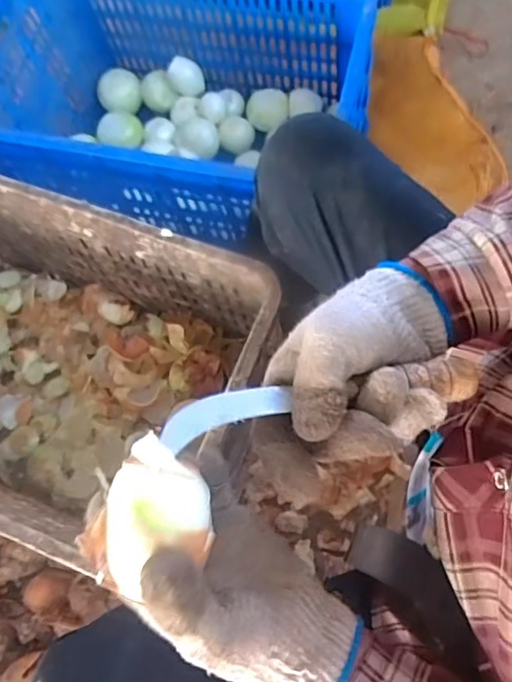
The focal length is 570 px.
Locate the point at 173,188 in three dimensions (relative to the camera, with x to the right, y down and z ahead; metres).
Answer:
(-0.109, -0.205, 0.789)

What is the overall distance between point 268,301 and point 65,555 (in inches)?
12.90

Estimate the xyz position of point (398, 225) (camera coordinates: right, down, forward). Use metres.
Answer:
(0.120, -0.096, 0.471)

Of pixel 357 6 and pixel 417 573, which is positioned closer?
pixel 417 573

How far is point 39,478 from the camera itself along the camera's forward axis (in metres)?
0.85

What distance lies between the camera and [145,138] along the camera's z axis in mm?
1053

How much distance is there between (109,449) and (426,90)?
0.80 m

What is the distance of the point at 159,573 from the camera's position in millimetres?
238

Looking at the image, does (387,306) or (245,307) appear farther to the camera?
(245,307)

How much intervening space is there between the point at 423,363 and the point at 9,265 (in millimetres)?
863

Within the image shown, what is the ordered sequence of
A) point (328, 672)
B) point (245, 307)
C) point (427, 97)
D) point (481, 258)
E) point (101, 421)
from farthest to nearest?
point (427, 97), point (101, 421), point (245, 307), point (481, 258), point (328, 672)

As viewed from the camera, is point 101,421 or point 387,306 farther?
point 101,421

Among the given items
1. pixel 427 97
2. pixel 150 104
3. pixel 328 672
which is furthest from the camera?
pixel 150 104

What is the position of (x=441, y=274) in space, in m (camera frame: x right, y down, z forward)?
(0.106, -0.037, 0.316)

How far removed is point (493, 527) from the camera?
28.5 cm

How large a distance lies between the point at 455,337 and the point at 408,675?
0.19 m

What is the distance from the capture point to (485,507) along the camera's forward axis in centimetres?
28.8

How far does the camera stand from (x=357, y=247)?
490 mm

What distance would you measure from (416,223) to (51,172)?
0.59 meters

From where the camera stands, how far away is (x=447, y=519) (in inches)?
11.82

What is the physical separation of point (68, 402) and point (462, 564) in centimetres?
71.7

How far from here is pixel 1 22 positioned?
35.50 inches

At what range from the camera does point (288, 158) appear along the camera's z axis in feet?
1.61
